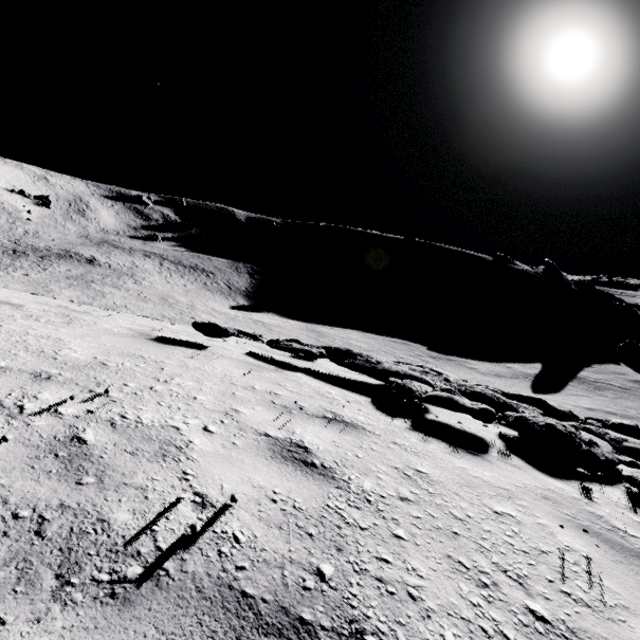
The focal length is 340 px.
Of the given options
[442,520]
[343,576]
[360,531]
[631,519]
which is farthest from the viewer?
[631,519]

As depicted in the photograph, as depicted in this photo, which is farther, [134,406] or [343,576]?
[134,406]

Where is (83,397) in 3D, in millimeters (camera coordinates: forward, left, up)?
(2275, 1563, -511)

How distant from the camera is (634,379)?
162 feet

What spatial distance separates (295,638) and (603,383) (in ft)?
199

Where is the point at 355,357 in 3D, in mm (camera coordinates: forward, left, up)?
(6121, -655, -674)

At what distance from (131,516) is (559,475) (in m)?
3.91

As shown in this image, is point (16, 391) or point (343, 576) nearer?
point (343, 576)

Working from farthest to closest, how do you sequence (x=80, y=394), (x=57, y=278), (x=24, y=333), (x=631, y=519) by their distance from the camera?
(x=57, y=278)
(x=24, y=333)
(x=631, y=519)
(x=80, y=394)

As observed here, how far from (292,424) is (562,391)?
4983cm

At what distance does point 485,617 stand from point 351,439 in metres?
1.54

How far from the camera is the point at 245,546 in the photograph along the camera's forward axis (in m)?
1.43

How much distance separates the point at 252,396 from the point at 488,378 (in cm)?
4725

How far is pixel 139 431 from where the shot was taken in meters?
2.03

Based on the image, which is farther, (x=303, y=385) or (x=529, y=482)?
(x=303, y=385)

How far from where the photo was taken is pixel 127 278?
5611cm

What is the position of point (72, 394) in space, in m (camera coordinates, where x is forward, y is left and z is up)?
(2.29, 1.64, -0.49)

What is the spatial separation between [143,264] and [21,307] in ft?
230

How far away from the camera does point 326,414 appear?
346 cm

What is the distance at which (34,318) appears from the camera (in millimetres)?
4653

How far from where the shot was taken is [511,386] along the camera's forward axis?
41.4 metres

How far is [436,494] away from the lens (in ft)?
7.48

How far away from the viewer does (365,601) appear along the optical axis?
1327 millimetres
